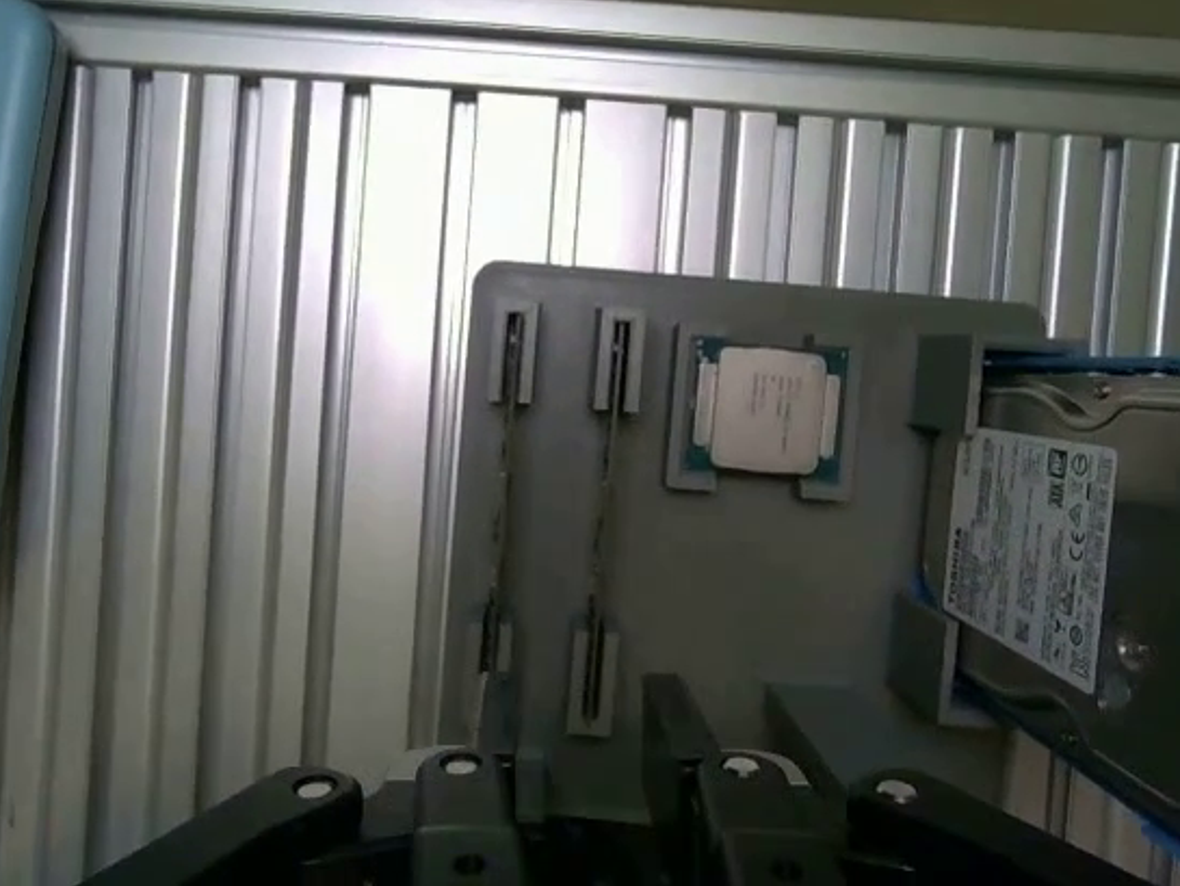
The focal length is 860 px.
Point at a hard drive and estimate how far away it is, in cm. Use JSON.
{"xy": [1059, 564], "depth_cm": 22.5}
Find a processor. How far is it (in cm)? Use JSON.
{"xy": [765, 412], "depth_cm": 29.3}
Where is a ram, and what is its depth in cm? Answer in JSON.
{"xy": [505, 499], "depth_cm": 30.6}
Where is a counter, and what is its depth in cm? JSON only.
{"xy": [256, 393], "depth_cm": 31.6}
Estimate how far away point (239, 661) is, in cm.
31.7
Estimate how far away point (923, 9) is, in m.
1.17
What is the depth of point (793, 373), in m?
0.29
